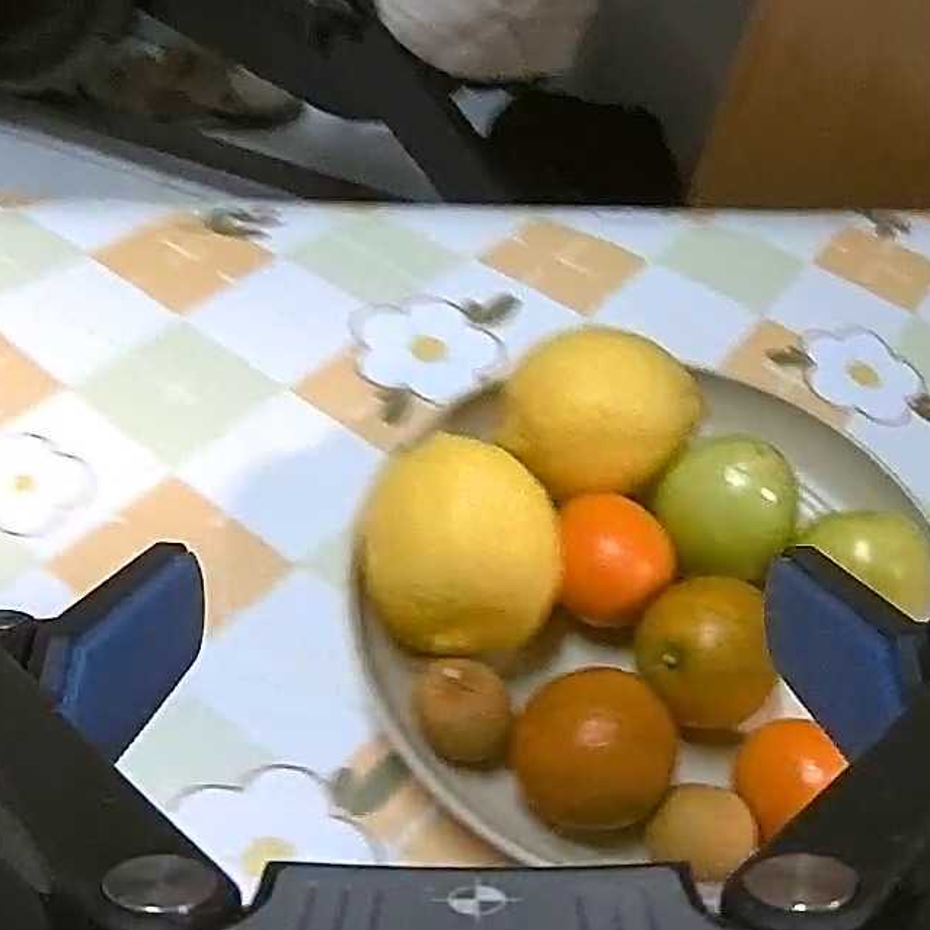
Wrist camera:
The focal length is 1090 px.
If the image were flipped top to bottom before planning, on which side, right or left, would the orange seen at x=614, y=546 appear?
right
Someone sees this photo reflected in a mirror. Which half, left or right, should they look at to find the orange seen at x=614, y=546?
left
